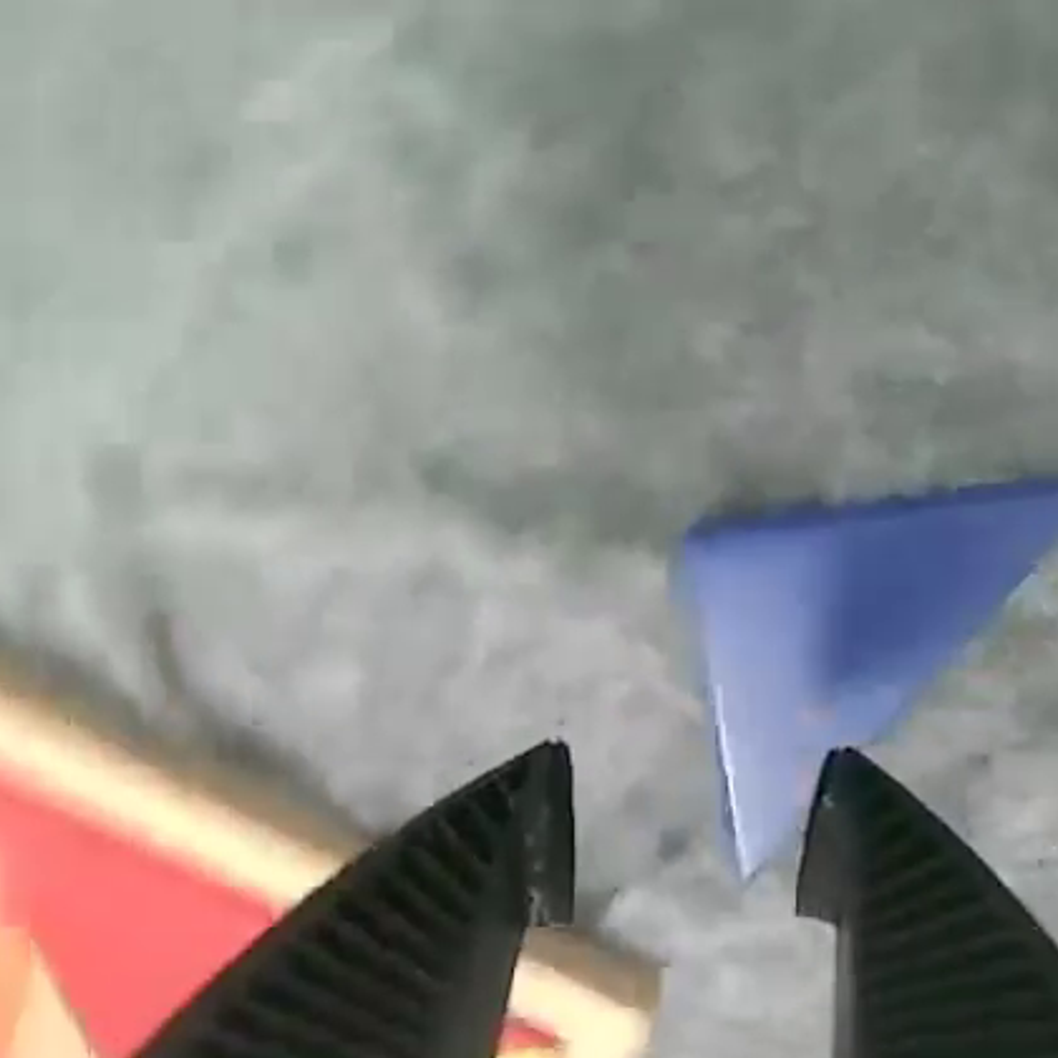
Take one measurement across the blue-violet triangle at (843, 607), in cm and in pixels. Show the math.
True span ≈ 3.1 cm
Endpoints: (744, 515), (924, 683)
Span in the image = √((924 - 744)² + (683 - 515)²) = 246 px
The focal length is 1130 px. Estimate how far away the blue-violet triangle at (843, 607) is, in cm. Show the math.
Distance from the camera = focal length · true span / span in the image = 1130 · 3.1 / 246 = 14.2 cm
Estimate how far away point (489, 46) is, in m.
0.130
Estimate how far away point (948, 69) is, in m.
0.123
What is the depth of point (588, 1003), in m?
0.161
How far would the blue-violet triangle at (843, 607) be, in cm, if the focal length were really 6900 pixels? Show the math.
Distance from the camera = focal length · true span / span in the image = 6900 · 3.1 / 246 = 87.0 cm
